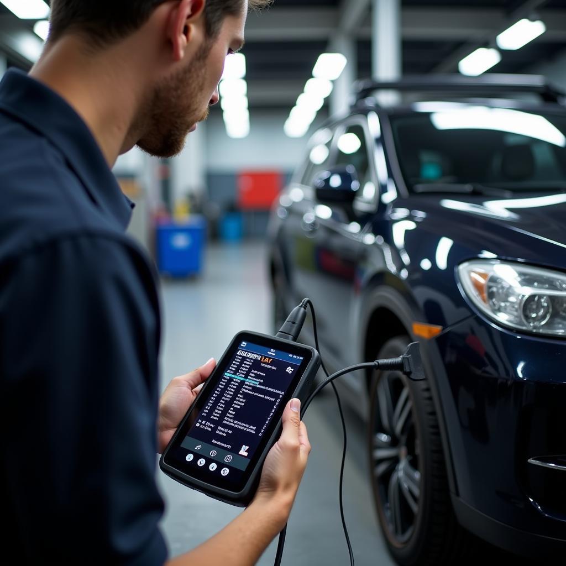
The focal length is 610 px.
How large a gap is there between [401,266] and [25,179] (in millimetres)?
1353

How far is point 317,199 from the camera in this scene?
2486 mm

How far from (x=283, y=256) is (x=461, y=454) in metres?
2.35

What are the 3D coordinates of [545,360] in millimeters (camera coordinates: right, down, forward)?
(579, 170, 1338)

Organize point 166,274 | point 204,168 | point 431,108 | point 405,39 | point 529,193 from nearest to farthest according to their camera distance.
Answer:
point 529,193 < point 431,108 < point 166,274 < point 405,39 < point 204,168

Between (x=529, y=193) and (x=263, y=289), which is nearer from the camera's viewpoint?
(x=529, y=193)

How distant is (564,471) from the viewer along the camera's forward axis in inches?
52.5

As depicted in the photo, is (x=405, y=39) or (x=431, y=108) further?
(x=405, y=39)

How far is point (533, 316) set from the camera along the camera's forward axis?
141 centimetres

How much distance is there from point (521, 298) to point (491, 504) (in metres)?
0.48

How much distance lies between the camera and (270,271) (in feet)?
14.2

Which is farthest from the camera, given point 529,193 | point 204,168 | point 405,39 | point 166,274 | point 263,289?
point 204,168

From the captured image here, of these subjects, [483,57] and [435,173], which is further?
[483,57]

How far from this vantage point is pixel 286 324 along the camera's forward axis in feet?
3.91

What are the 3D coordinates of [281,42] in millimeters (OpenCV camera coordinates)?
(-28, -4877, 12312)

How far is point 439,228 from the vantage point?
171cm

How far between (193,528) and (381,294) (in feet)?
3.39

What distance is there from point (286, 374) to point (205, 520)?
4.29 feet

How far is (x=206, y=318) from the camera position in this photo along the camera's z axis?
573 cm

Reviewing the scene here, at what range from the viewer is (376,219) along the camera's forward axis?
215cm

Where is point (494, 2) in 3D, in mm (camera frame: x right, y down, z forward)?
(3454, -4583, 9930)

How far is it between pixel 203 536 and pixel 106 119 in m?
1.66

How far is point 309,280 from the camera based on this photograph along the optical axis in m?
3.04
